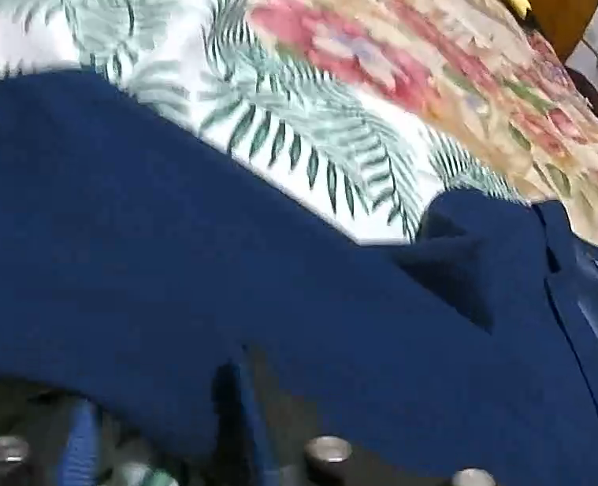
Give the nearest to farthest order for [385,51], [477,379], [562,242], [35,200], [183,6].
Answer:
[35,200]
[477,379]
[183,6]
[562,242]
[385,51]

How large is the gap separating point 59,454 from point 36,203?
0.08 metres

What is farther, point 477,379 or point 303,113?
point 303,113

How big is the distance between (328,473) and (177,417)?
0.05 meters

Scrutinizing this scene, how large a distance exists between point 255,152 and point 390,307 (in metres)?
0.11

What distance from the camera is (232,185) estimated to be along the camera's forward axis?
16.5 centimetres

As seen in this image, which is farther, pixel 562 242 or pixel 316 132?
pixel 562 242

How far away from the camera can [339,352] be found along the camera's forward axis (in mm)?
147

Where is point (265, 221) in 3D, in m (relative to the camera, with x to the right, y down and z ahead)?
(-0.011, -0.007, 0.163)

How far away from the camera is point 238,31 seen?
11.91 inches

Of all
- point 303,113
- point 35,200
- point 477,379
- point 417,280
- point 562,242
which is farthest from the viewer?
point 562,242

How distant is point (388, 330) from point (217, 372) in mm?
65

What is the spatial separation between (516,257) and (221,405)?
9.39 inches

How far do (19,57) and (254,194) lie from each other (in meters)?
0.13

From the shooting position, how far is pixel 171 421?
11.0 centimetres

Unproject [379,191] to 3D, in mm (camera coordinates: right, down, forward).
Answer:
(46, -29, 273)

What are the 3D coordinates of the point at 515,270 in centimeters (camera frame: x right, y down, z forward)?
(13.7, 1.7, 28.1)

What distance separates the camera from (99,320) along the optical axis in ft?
0.37

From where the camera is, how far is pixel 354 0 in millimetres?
584

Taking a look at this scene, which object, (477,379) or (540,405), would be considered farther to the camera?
(540,405)

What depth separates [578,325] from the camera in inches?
12.04

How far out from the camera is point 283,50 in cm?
35.1

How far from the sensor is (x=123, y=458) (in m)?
0.11
